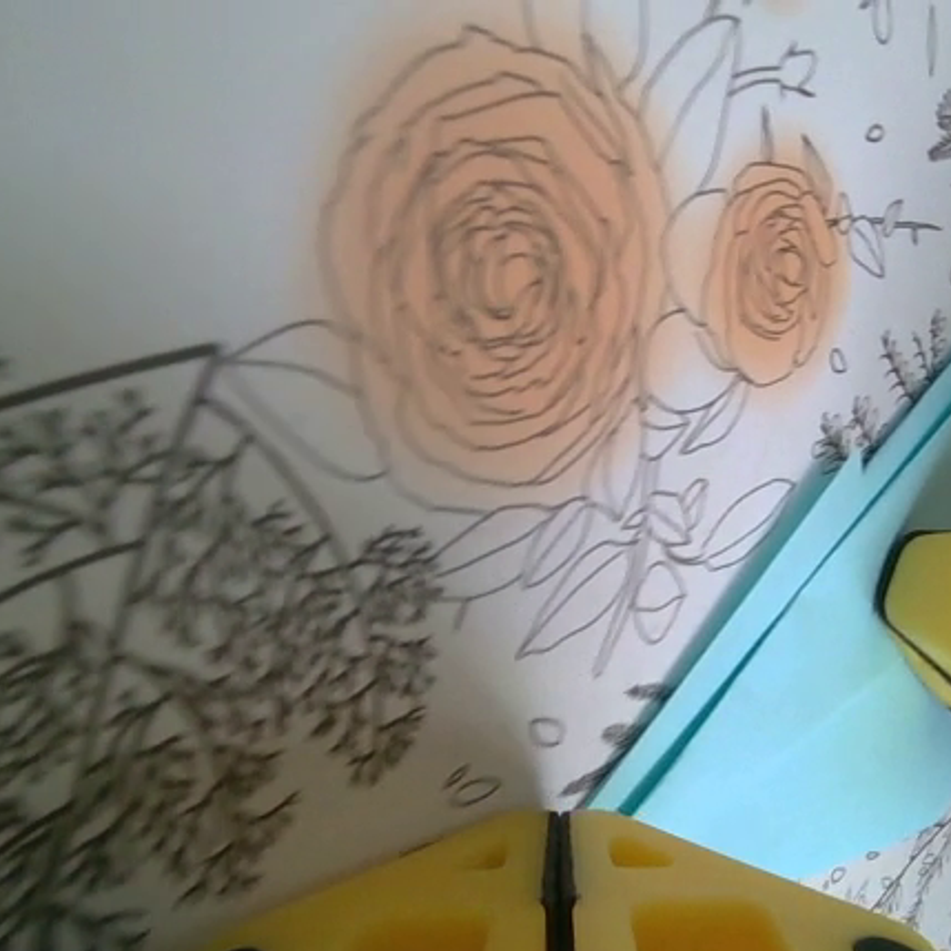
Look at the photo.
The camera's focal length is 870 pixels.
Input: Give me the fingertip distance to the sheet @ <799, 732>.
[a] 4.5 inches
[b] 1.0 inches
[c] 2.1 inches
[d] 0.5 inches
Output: [c]
